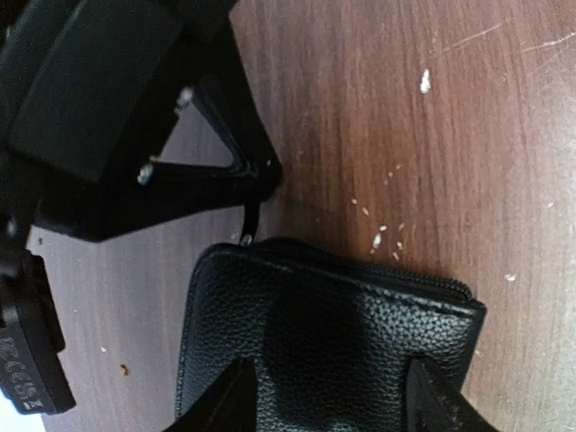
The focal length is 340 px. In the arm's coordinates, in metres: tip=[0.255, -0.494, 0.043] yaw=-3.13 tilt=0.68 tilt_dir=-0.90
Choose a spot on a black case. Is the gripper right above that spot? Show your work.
Black case: at (332, 327)
Going straight down, the gripper lands at: (332, 376)
Gap right in the image: about 0.000 m
Gap up in the image: about 0.016 m
Image right, in the arm's axes = (cos(yaw), sin(yaw)) = (cos(-3.13), sin(-3.13)) = (-1.000, -0.012)
Image up, in the arm's axes = (-sin(yaw), cos(yaw)) = (0.012, -1.000)
Move = gap right * image right + gap up * image up = 0.000 * (-1.000, -0.012) + 0.016 * (0.012, -1.000) = (0.000, -0.016) m
Goal = tip + move = (0.255, -0.494) + (0.000, -0.016) = (0.255, -0.510) m
Distance to move = sqrt(0.000^2 + (-0.016)^2) = 0.016 m
Lined up (within 0.02 m)? 0.016 < 0.02, so yes
